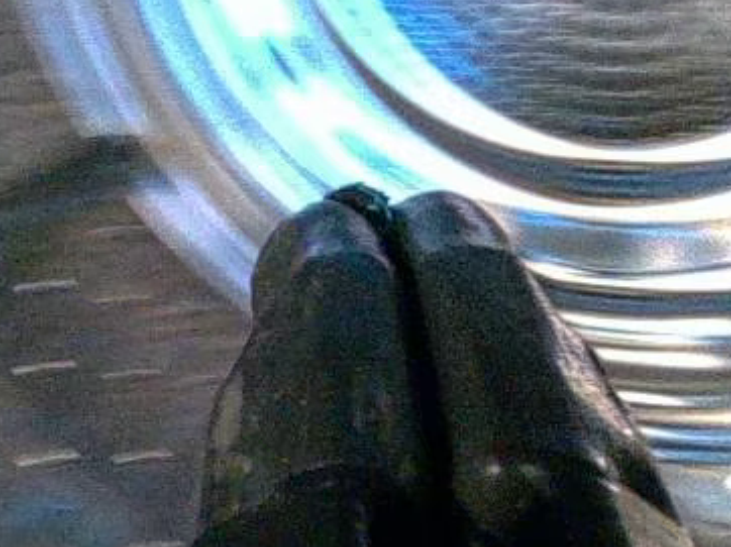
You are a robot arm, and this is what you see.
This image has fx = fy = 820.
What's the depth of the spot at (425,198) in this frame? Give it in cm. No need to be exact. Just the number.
9
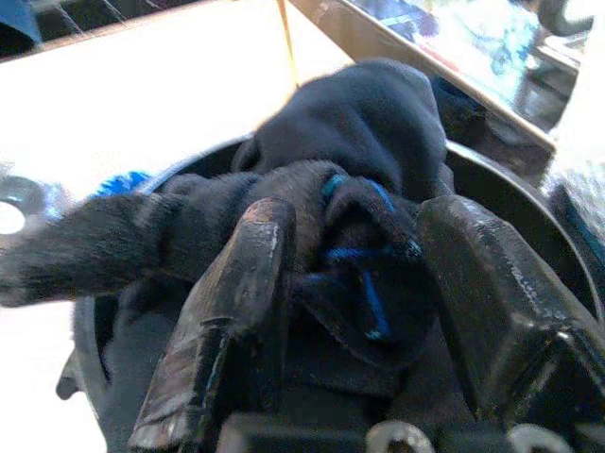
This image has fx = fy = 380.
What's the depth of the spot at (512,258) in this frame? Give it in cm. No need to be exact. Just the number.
7
